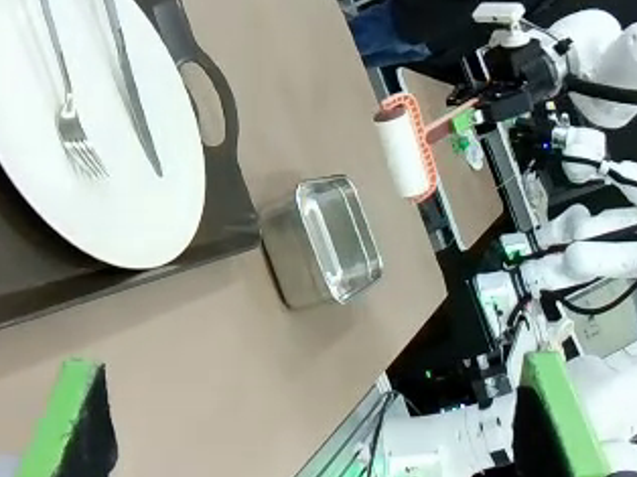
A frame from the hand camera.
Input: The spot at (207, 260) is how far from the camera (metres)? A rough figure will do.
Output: 0.57 meters
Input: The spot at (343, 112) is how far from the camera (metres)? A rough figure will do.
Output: 1.11 meters
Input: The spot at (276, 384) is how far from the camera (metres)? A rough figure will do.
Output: 0.65 meters
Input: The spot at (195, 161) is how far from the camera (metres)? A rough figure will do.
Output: 0.61 meters
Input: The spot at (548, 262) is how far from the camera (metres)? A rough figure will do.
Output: 2.23 meters
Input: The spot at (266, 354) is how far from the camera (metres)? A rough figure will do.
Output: 0.66 meters
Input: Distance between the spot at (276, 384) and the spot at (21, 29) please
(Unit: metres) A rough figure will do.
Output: 0.37 meters
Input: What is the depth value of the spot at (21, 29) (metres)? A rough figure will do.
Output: 0.45 meters
